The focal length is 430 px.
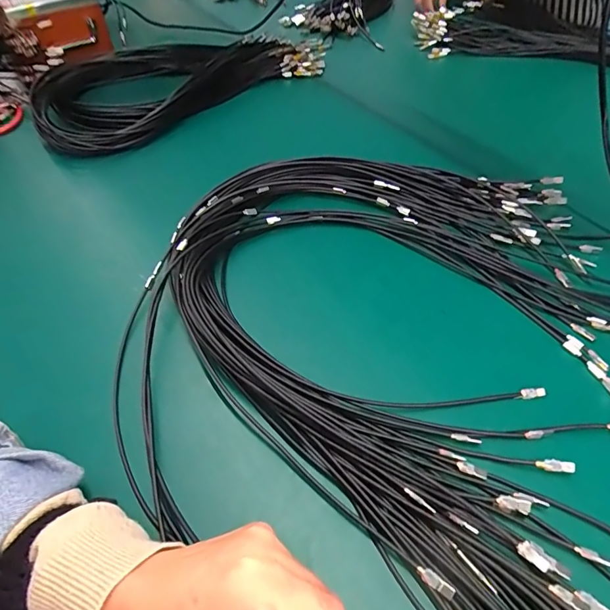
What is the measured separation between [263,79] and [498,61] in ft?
1.504

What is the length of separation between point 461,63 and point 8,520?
976 mm

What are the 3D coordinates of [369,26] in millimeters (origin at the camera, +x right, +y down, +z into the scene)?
(136, -590, 911)

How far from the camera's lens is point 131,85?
2.447 feet

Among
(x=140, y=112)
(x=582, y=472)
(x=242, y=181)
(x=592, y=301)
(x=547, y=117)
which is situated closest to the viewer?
(x=582, y=472)

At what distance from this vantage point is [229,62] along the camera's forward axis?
2.340 ft

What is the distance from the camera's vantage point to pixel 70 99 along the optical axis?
0.692m

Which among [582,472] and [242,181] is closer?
[582,472]

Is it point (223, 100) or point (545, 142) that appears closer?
point (223, 100)

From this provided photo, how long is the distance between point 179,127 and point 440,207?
1.365 ft

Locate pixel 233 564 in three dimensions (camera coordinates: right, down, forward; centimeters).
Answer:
(-3.2, 11.5, 19.0)

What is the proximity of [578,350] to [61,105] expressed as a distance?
2.649 feet

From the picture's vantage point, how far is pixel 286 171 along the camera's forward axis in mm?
551

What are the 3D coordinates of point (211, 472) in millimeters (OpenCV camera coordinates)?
(-80, 142, 365)

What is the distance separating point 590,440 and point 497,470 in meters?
0.086

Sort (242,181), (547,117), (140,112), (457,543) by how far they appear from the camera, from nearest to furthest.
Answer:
(457,543)
(242,181)
(140,112)
(547,117)

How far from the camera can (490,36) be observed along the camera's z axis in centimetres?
83.6

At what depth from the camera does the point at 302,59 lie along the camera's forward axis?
2.504ft

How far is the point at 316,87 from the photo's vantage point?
31.81 inches

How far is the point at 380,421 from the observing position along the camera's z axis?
0.359m

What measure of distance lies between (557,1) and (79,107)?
97.4cm

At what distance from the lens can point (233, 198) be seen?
52.5 cm

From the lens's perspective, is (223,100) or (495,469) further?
(223,100)
